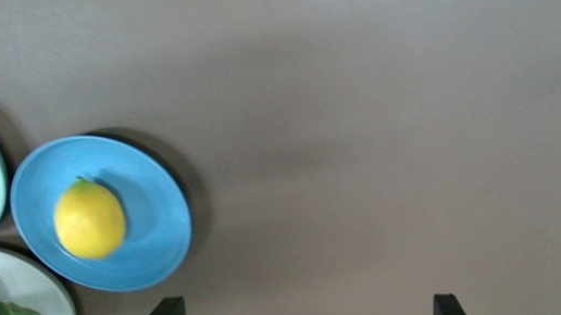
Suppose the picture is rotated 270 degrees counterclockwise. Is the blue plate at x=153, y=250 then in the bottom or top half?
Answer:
top
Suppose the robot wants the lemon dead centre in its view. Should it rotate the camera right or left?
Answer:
left
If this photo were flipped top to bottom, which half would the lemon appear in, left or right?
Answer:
left
